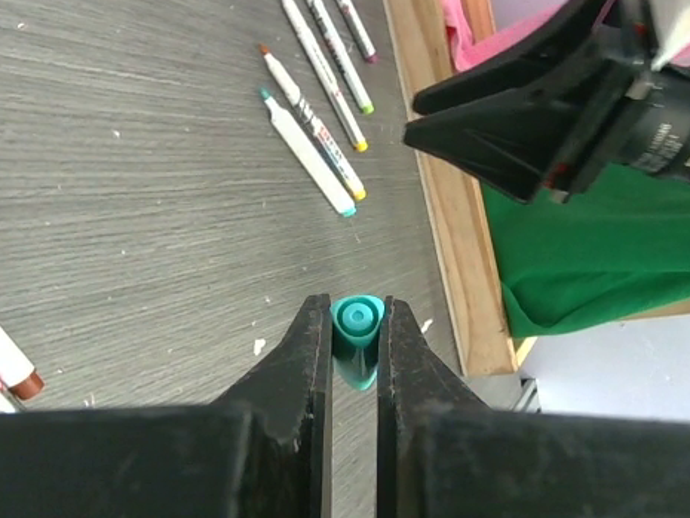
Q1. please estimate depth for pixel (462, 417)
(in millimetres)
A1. 34 mm.

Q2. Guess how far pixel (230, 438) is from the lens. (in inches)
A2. 1.3 in.

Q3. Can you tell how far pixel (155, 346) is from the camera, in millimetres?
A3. 258 mm.

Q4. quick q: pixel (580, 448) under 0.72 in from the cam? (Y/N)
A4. N.

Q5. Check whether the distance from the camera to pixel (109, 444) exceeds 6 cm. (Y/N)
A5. N.

